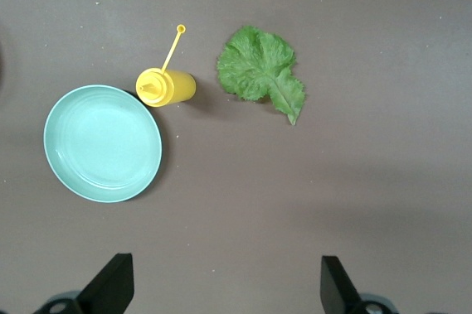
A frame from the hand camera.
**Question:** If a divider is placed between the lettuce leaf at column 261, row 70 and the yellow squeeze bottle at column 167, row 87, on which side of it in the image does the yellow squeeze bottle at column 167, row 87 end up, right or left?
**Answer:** Left

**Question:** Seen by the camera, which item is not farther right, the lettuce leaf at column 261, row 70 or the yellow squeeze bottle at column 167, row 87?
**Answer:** The yellow squeeze bottle

